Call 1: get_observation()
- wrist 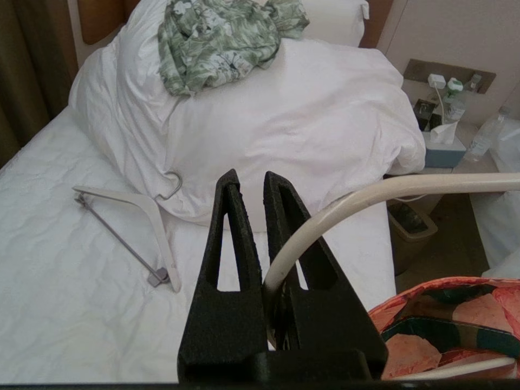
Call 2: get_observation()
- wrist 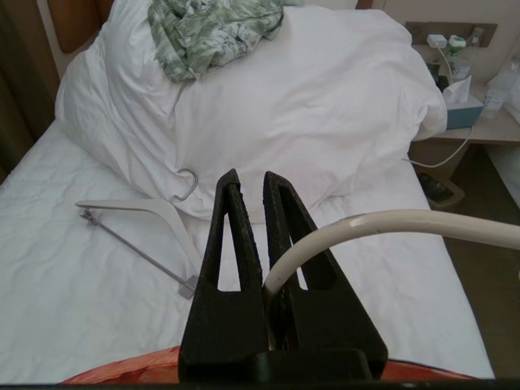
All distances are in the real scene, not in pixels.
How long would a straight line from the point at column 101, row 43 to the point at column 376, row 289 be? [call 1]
approximately 1321 millimeters
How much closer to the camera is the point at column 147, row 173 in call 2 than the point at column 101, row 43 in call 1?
460 millimeters
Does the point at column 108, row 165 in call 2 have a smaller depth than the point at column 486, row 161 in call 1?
yes
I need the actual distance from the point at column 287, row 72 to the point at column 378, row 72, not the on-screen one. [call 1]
approximately 339 millimeters
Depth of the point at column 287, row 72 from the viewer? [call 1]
approximately 932 millimeters
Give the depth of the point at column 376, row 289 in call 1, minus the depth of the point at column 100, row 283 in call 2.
165 millimeters
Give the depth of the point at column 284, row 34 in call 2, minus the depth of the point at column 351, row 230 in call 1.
-198 millimeters
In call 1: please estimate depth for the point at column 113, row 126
approximately 1015 millimeters
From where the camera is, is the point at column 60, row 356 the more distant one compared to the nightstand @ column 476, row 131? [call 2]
no
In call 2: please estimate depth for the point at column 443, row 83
approximately 1494 millimeters
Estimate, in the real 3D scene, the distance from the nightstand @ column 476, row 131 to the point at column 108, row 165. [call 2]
approximately 1303 millimeters
